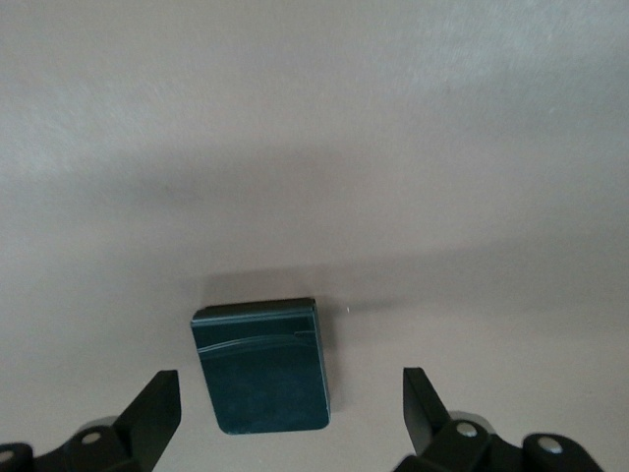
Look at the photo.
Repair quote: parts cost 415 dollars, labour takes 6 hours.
(1) Give me the depth of the spot at (x=97, y=91). I need it in meters. Just the number.
Solution: 0.19
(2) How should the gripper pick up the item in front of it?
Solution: Line the fingers up with its two opposite sides and close gently, since the glossy finish may be slippery.
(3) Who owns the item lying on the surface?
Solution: The photo doesn't show who owns it, so I can't tell.
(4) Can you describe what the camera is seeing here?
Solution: A dark teal, glossy, box-like object with rounded lower corners rests on a plain pale grey surface. Two black gripper fingers with metal fasteners reach in from the bottom corners. The lighting is soft, with faint shadows across the surface.
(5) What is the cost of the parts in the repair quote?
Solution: 415 dollars
